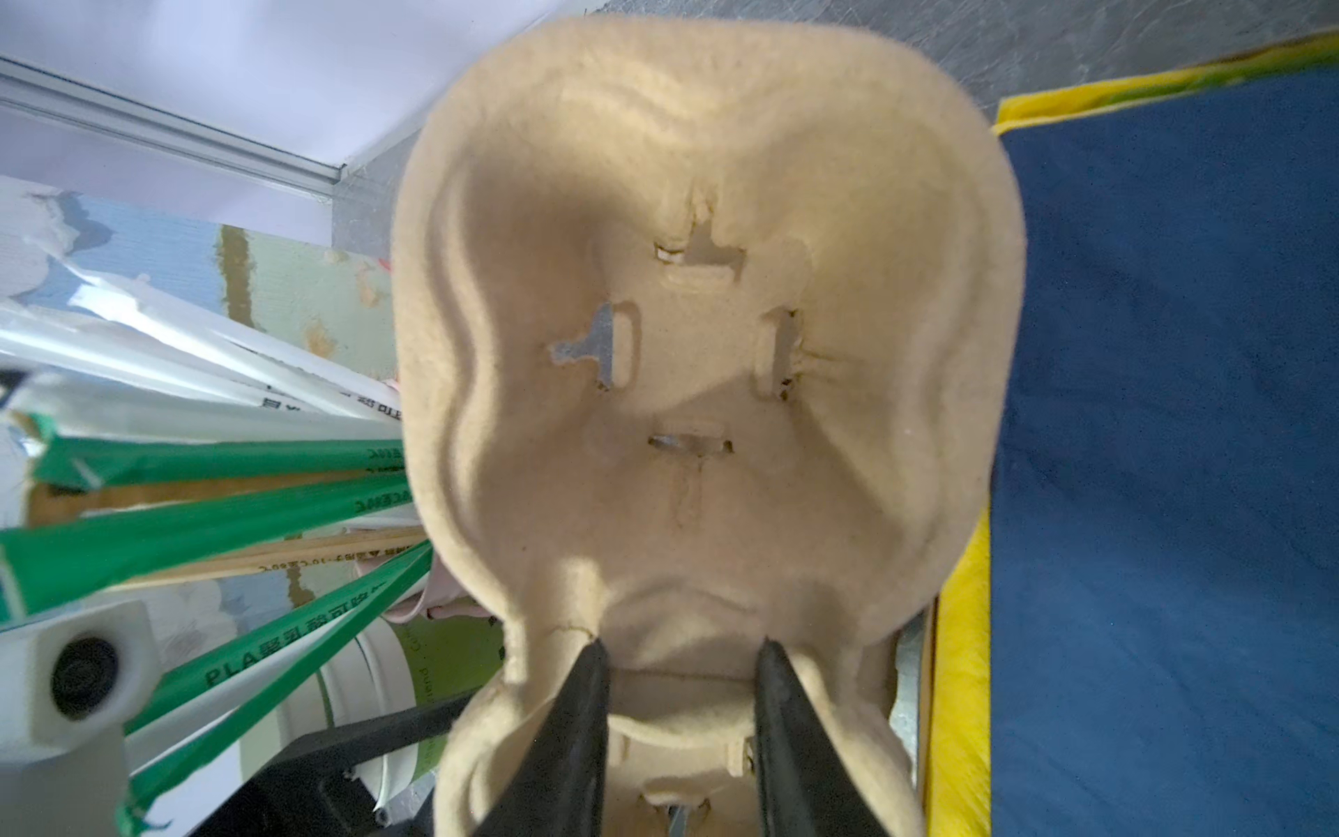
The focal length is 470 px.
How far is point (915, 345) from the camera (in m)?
0.071
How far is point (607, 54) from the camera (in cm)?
6.0
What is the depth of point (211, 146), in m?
0.533
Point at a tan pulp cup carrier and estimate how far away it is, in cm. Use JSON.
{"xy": [755, 184], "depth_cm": 7.5}
